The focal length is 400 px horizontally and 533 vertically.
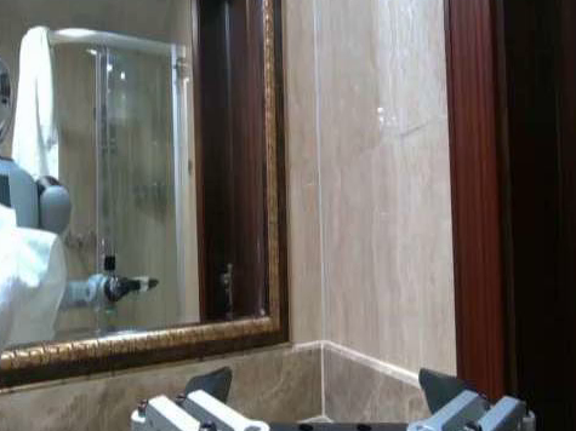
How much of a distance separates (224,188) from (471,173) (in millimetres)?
1370

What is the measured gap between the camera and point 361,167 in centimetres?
70.0

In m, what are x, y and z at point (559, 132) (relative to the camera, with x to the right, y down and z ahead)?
(0.329, -0.075, 0.463)

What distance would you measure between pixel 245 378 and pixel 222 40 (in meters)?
1.294

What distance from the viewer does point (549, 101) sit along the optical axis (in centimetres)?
45.8

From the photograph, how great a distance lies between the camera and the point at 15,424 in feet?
1.893

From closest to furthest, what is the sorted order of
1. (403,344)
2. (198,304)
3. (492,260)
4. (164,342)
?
(492,260) < (403,344) < (164,342) < (198,304)

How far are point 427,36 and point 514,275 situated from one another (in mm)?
285

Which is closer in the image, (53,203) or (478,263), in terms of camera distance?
(478,263)

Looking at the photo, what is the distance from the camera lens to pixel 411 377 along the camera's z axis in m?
0.555

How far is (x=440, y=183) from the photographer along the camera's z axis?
0.528 metres

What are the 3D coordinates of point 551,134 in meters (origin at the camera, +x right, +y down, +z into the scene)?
(0.314, -0.072, 0.456)

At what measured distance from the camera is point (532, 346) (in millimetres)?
422

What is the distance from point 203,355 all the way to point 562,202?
0.576 metres

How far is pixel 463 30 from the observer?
0.474 meters

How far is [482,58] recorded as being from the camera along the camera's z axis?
1.476ft

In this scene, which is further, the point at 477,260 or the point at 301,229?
the point at 301,229

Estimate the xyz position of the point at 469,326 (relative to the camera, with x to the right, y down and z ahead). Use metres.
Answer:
(0.215, 0.098, 0.446)

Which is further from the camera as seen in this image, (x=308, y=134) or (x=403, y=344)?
(x=308, y=134)

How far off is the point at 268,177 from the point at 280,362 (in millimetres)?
271

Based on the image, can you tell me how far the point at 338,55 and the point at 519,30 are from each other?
38.3cm

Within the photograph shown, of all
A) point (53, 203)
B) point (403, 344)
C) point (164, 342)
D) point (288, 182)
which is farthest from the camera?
point (53, 203)

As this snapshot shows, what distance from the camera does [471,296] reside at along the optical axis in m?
0.448
